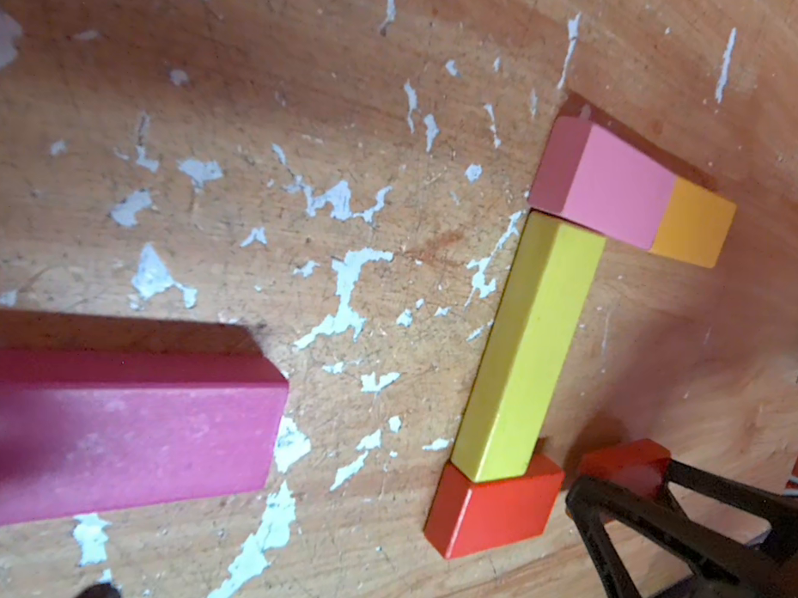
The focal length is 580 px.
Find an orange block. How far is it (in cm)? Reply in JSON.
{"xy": [484, 515], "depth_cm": 20.9}
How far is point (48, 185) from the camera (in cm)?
10.8
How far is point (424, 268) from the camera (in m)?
0.173
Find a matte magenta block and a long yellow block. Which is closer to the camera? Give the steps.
Matte magenta block: pixel (100, 429), depth: about 11.3 cm
Long yellow block: pixel (553, 268), depth: about 18.9 cm
Compare the depths: 11.3 < 18.9
Closer to the camera: matte magenta block
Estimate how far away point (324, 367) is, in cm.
16.1
